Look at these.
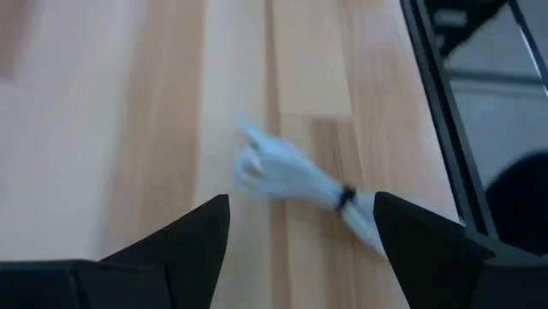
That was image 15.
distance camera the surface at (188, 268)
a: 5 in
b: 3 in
b: 3 in
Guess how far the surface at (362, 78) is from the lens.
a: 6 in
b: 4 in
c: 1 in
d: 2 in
a: 6 in
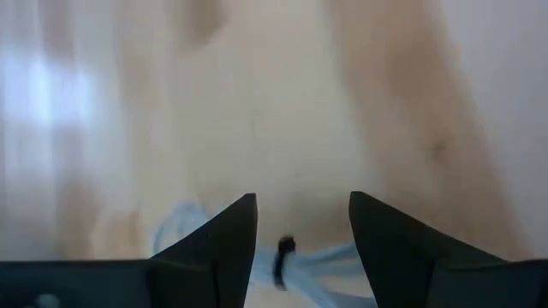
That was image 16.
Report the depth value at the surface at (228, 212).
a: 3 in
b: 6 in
a: 3 in
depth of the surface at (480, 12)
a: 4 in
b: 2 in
a: 4 in
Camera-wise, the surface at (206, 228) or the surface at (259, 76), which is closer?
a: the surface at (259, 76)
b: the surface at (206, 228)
b: the surface at (206, 228)
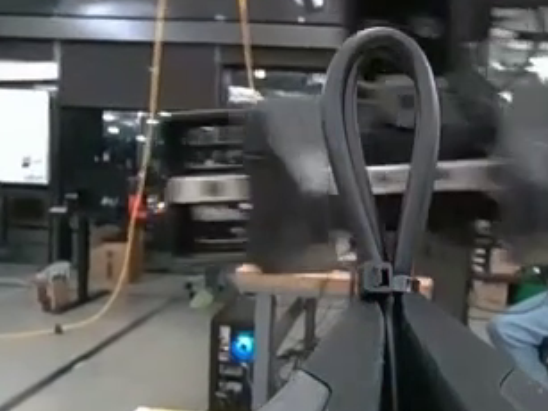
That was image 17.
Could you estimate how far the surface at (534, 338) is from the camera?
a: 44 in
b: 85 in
b: 85 in
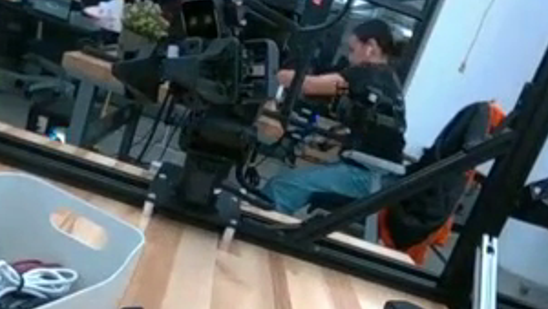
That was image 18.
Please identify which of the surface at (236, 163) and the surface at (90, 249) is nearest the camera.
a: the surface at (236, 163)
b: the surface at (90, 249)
b: the surface at (90, 249)
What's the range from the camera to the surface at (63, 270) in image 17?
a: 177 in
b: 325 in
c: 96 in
a: 177 in
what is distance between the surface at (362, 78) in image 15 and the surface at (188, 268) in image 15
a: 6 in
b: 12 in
a: 6 in
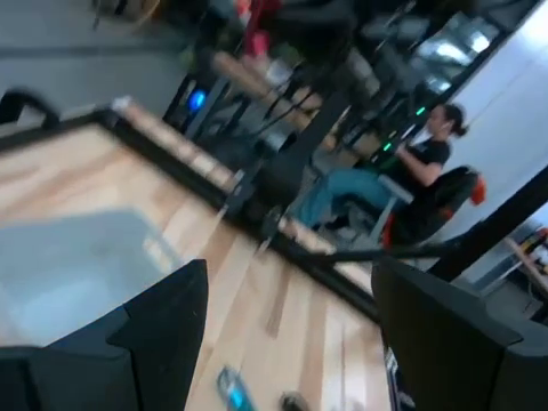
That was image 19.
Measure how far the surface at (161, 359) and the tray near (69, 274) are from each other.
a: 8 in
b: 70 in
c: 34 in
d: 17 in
d: 17 in
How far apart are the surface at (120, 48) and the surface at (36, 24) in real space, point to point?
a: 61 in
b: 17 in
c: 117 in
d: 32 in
d: 32 in
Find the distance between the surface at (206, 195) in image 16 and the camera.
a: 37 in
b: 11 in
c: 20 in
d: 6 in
d: 6 in
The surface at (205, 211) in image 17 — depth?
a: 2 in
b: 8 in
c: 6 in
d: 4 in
b: 8 in
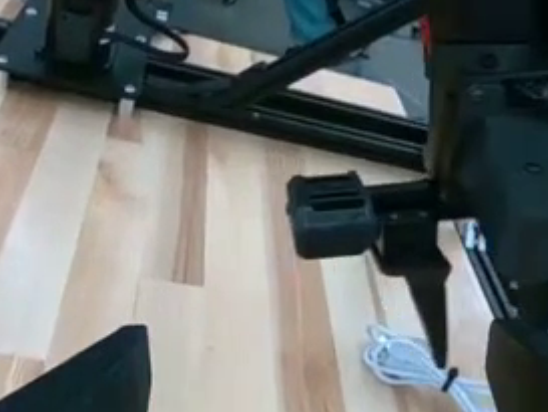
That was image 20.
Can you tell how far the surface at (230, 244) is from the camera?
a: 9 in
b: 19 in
b: 19 in
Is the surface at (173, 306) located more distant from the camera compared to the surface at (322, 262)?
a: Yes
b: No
b: No
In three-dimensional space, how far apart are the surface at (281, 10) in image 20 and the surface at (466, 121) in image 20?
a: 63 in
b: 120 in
b: 120 in
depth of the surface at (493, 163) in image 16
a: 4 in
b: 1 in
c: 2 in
a: 4 in
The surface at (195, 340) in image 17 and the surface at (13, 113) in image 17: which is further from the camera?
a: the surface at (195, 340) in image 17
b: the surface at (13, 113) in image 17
b: the surface at (13, 113) in image 17
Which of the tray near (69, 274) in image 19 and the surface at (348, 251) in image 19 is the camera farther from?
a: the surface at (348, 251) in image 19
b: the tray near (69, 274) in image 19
a: the surface at (348, 251) in image 19
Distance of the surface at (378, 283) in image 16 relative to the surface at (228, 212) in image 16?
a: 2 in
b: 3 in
a: 2 in
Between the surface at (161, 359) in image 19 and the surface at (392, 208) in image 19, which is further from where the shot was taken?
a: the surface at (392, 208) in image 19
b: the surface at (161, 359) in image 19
a: the surface at (392, 208) in image 19
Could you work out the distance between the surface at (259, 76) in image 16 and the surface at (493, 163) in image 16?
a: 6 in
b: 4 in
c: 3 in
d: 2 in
b: 4 in
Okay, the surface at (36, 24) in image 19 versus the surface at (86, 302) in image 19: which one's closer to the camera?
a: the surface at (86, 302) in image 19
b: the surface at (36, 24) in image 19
a: the surface at (86, 302) in image 19
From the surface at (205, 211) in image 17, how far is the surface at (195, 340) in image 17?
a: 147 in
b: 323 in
a: 147 in
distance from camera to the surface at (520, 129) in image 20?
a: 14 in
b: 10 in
b: 10 in
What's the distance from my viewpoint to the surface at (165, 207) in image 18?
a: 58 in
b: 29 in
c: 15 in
b: 29 in
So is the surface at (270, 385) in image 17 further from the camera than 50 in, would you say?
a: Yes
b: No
a: Yes
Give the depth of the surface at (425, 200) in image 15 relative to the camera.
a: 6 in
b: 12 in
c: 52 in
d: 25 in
a: 6 in
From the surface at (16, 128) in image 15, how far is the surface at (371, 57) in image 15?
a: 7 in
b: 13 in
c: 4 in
a: 7 in
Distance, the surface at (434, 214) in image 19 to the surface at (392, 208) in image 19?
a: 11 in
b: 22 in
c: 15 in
a: 11 in
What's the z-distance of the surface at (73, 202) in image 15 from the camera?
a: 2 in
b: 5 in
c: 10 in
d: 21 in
b: 5 in
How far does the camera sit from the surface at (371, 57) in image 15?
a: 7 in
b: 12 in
a: 7 in
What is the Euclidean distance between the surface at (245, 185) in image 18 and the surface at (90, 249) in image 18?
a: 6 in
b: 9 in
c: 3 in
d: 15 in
d: 15 in
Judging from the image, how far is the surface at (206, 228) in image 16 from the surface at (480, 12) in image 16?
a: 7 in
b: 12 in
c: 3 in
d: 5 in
d: 5 in
